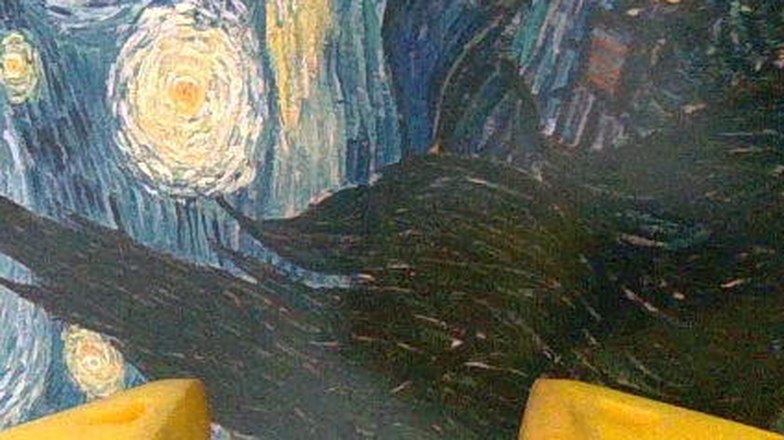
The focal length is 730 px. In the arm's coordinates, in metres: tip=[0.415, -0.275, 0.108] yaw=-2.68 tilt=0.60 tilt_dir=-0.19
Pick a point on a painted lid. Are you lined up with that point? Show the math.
Painted lid: pixel (226, 71)
Where the gripper would land, going straight down: (412, 384)
Gap right in the picture ≈ -0.031 m
Gap up in the picture ≈ 0.044 m
Picture right, in the arm's axes = (cos(yaw), sin(yaw)) = (cos(-2.68), sin(-2.68)) = (-0.895, -0.445)
Picture up, in the arm's axes = (-sin(yaw), cos(yaw)) = (0.445, -0.895)
Move = gap right * picture right + gap up * picture up = -0.031 * (-0.895, -0.445) + 0.044 * (0.445, -0.895) = (0.047, -0.026) m
Target = tip + move = (0.415, -0.275) + (0.047, -0.026) = (0.462, -0.301) m
Length of the move = sqrt(0.047^2 + (-0.026)^2) = 0.054 m
Lined up (within 0.02 m)? 0.054 >= 0.02, so no
